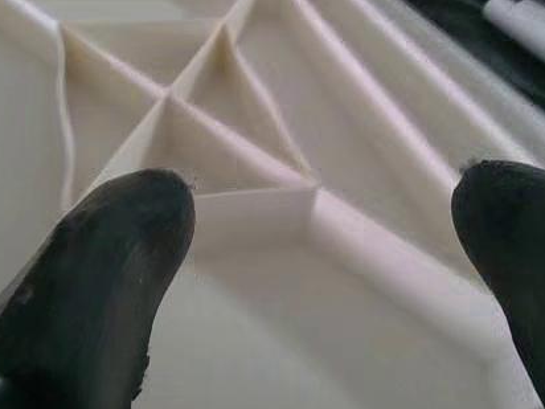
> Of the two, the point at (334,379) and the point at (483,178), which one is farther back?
the point at (334,379)
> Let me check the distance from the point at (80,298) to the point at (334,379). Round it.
5 in
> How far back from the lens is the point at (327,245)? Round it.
8 in
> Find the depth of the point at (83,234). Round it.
3 in
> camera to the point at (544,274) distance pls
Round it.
3 in
